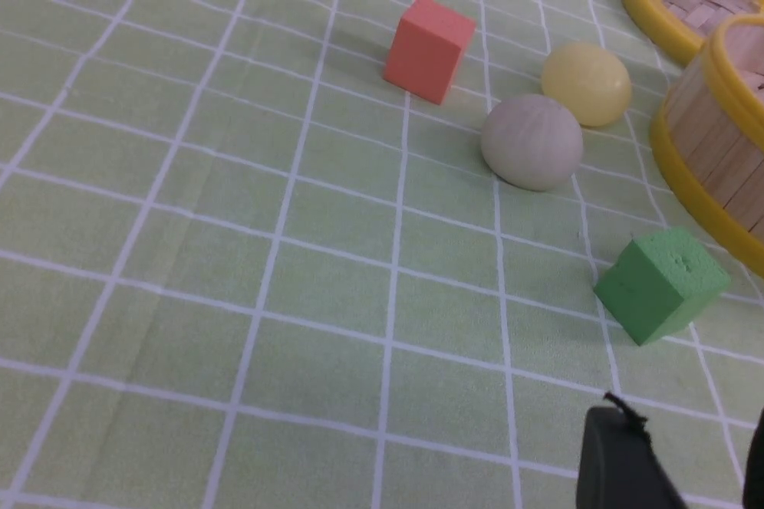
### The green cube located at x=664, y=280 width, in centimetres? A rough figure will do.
5

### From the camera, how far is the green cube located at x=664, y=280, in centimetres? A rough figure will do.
28

